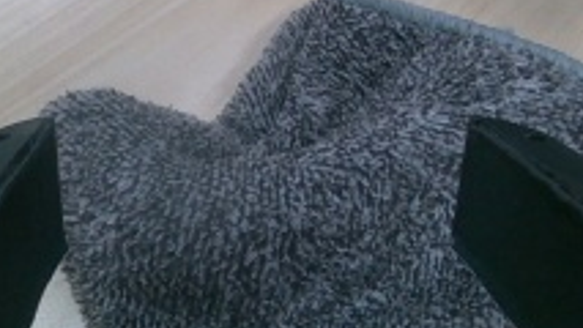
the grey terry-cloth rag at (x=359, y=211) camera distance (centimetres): 15.1
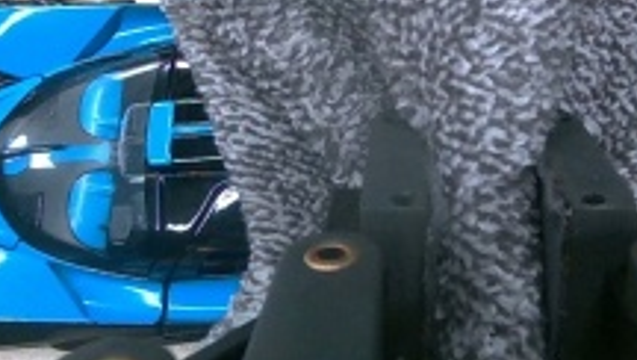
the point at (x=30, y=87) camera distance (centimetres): 12.6
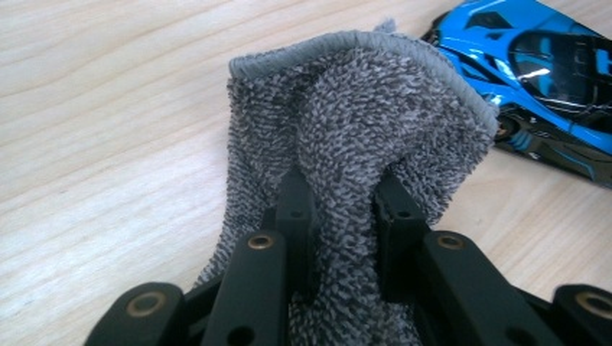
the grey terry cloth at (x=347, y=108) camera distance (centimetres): 7.6
